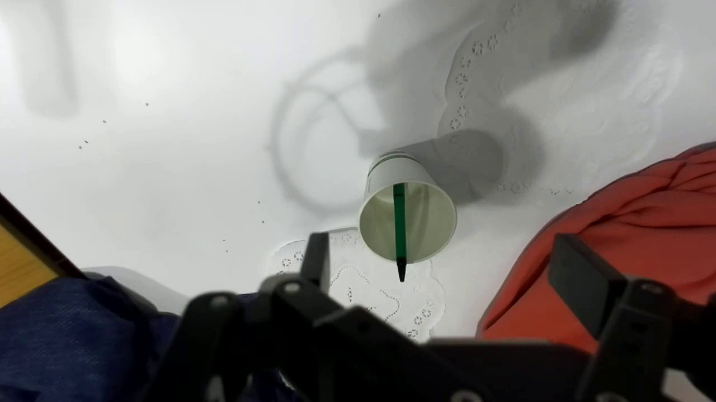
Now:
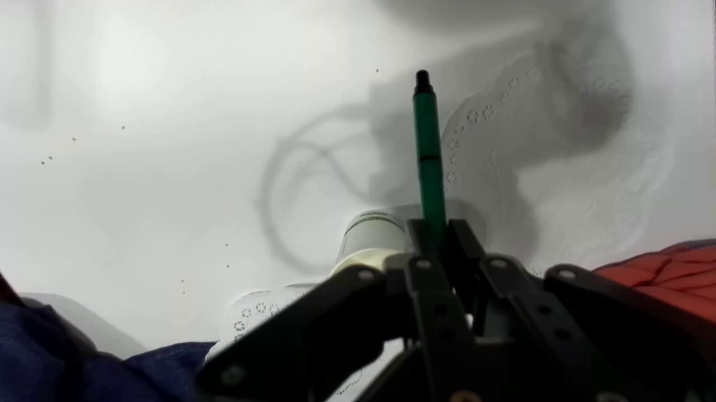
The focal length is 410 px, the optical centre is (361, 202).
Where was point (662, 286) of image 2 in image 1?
[677, 189]
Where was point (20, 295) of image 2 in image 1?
[82, 270]
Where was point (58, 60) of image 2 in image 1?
[76, 46]
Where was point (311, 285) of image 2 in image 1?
[342, 230]
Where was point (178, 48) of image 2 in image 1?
[185, 19]
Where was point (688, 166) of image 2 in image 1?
[699, 68]
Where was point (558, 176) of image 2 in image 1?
[567, 96]
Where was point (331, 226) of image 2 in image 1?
[352, 173]
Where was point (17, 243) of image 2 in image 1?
[71, 224]
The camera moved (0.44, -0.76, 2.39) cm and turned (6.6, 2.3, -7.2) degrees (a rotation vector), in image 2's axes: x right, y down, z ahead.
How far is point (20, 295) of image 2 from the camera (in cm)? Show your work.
Same point in image 1: (82, 270)
Lens distortion: small
Corrected for the turn = (82, 270) rotated by (-6.6, -2.3, 7.2) degrees = (41, 283)
Shift in x = 41 - 20 = 21 px
Pixels from centre = 41 - 361 = -320 px
Depth = (focal length * move right - pixels from centre * move ahead) / shift = (410 * 0.44 - (-320) * 2.39) / 21 = (180.4 - (-764.8)) / 21 = 945.2 / 21 = 45.0 cm
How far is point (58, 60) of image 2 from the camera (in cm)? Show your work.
Same point in image 1: (76, 46)
Lens distortion: small
Corrected for the turn = (76, 46) rotated by (-6.6, -2.3, 7.2) degrees = (82, 60)
Shift in x = 82 - 58 = 24 px
Pixels from centre = 82 - 361 = -279 px
Depth = (focal length * move right - pixels from centre * move ahead) / shift = (410 * 0.44 - (-279) * 2.39) / 24 = (180.4 - (-666.81)) / 24 = 847.21 / 24 = 35.3 cm
